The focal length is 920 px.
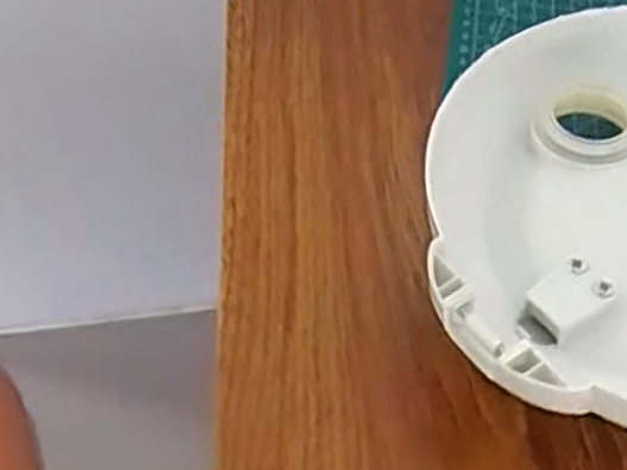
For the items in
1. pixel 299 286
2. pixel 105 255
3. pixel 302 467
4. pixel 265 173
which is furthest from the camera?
pixel 105 255

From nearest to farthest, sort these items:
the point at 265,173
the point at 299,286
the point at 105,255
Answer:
the point at 299,286
the point at 265,173
the point at 105,255

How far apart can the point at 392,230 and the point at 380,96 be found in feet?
0.278

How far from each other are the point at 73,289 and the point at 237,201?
800 millimetres

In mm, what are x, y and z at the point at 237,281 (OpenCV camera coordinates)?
(-31, 18, 386)

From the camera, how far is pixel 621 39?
399 mm

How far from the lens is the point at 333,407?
355 mm

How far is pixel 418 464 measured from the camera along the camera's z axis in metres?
0.340

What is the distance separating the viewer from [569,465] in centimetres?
33.7

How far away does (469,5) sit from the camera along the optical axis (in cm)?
47.6

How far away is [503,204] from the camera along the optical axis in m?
0.363

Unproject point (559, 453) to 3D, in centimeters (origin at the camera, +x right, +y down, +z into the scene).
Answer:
(8.9, 7.8, 33.9)

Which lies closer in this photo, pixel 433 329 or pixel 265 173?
pixel 433 329

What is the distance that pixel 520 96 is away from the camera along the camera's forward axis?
389 mm

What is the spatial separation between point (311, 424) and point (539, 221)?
118mm

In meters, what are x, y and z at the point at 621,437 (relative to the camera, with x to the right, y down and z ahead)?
(0.112, 0.073, 0.340)

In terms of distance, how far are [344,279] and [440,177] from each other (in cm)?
6.4

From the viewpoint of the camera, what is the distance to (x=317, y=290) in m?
0.382

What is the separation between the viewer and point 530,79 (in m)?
0.391

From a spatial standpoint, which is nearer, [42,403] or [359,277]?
[359,277]

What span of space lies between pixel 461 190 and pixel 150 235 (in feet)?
2.585

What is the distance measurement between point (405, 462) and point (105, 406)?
0.937 m
